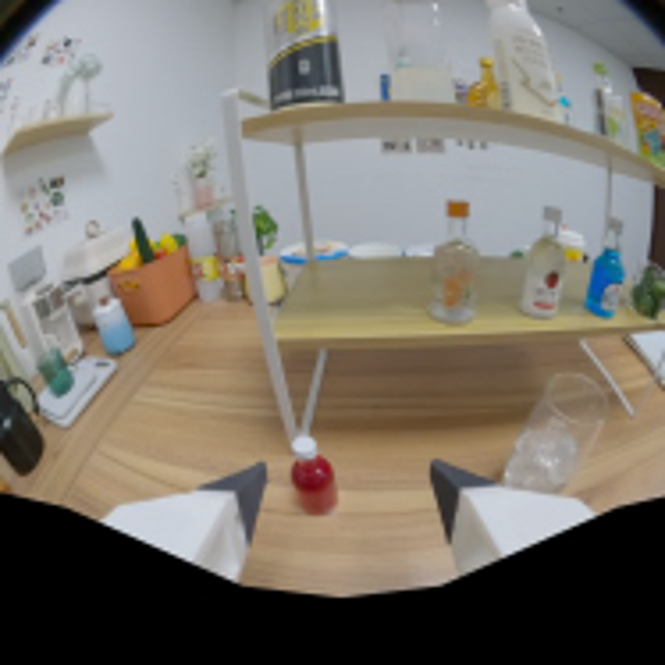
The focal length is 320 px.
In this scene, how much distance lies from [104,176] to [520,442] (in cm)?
122.6

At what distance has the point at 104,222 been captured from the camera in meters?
0.781

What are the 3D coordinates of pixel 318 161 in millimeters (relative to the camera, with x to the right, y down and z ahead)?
(-97, -1077, 1756)

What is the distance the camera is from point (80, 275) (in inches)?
22.07

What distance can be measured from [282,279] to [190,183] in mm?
992

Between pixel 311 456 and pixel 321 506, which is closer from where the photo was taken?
pixel 311 456

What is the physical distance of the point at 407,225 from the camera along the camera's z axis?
190.8 centimetres

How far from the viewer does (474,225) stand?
1.839 m

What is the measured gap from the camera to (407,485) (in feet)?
0.931

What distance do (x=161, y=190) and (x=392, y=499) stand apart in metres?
1.347

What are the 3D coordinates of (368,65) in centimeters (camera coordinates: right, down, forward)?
(20.7, -165.4, 137.7)

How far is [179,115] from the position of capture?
3.445ft

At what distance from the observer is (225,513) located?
8.5 centimetres

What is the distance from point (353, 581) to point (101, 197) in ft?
3.800

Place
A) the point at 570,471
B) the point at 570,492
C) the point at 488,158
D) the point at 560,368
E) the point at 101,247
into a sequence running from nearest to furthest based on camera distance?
the point at 570,471 < the point at 570,492 < the point at 560,368 < the point at 101,247 < the point at 488,158

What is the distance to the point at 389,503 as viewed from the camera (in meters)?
0.268

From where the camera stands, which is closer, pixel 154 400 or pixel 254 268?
pixel 254 268
